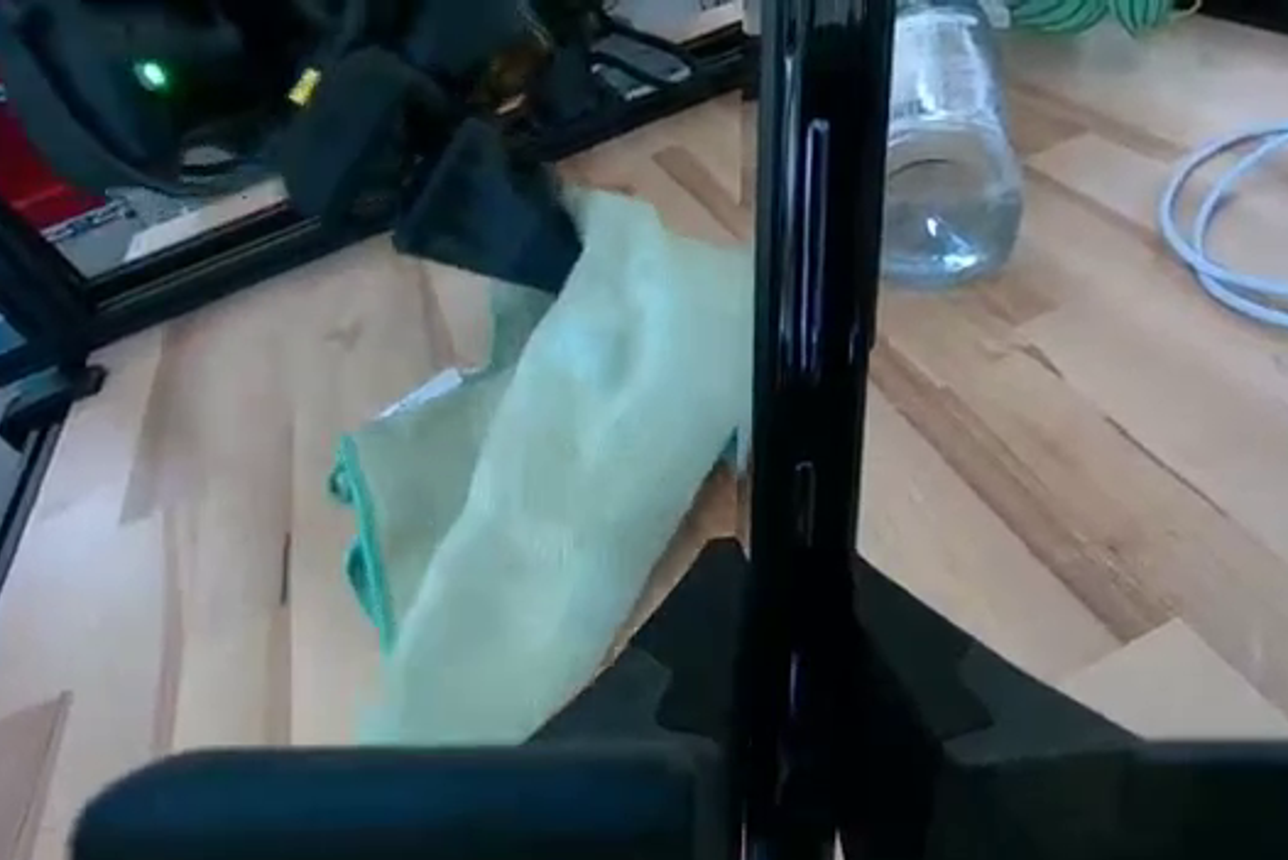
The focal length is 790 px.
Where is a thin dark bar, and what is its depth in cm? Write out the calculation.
Location: (823, 35)
Edges: (752, 437), (860, 442)
Apparent size = sqrt((860 - 752)^2 + (442 - 437)^2) = 108 px
True size ≈ 1.1 cm
Depth = focal length * true size / apparent size = 790 * 1.1 / 108 = 8.0 cm
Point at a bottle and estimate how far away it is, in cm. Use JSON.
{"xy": [953, 172], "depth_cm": 32.3}
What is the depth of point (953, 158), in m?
0.320
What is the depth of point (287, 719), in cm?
28.0
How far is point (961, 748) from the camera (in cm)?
5.6
